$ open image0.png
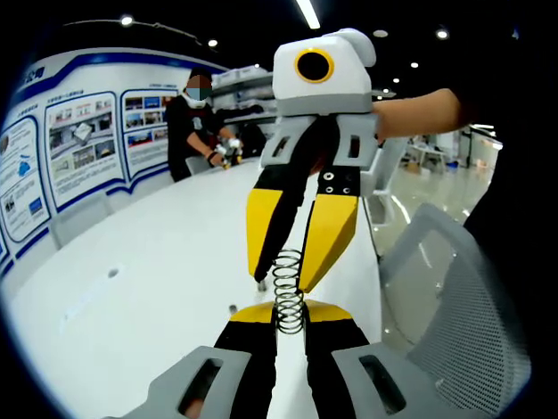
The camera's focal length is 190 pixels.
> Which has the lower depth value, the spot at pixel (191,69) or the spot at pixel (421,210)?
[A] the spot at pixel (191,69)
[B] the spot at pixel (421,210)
[B] the spot at pixel (421,210)
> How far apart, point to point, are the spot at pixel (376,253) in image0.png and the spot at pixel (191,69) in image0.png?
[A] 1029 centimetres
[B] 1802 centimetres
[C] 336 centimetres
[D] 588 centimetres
[C] 336 centimetres
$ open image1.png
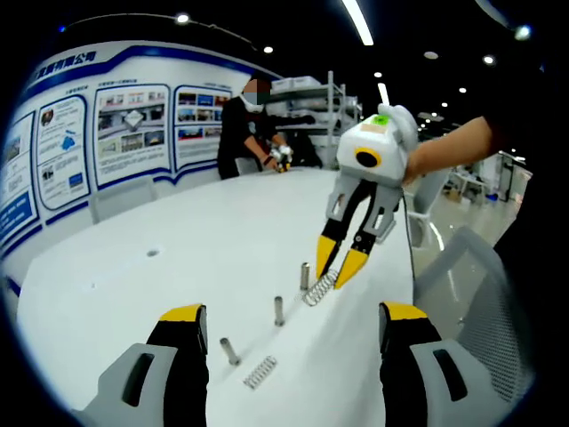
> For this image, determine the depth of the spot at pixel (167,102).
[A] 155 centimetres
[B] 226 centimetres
[A] 155 centimetres
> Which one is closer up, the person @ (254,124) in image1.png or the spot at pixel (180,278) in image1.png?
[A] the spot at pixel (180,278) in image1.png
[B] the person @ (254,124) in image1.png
[A] the spot at pixel (180,278) in image1.png
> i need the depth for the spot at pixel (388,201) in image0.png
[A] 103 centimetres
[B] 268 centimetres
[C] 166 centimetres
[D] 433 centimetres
[A] 103 centimetres
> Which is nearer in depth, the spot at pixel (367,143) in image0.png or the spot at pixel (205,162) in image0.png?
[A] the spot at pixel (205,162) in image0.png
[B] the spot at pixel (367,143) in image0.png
[B] the spot at pixel (367,143) in image0.png
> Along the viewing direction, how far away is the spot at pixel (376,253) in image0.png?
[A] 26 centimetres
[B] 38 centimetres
[B] 38 centimetres
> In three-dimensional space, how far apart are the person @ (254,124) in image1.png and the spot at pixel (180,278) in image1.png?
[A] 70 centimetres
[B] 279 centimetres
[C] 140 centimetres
[C] 140 centimetres
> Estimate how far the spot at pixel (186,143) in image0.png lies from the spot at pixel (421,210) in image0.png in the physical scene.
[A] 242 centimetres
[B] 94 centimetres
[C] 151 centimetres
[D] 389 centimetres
[C] 151 centimetres
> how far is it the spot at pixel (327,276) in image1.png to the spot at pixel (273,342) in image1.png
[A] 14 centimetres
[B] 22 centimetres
[A] 14 centimetres
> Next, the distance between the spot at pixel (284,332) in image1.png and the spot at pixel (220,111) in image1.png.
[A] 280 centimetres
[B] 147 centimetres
[A] 280 centimetres
